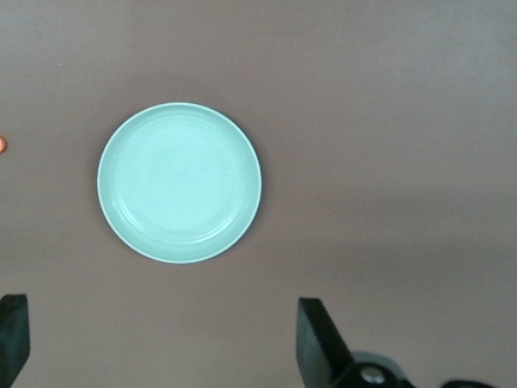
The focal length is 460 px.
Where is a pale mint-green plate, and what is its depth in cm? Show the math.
Position in the image: (179, 181)
Edges: (97, 183), (260, 183)
Size in pixels = 260 - 97 = 163 px
True size ≈ 19.8 cm
Depth = focal length * true size / size in pixels = 460 * 19.8 / 163 = 55.9 cm
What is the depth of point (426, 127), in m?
0.556
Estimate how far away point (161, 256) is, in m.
0.570
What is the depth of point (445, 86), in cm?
54.9
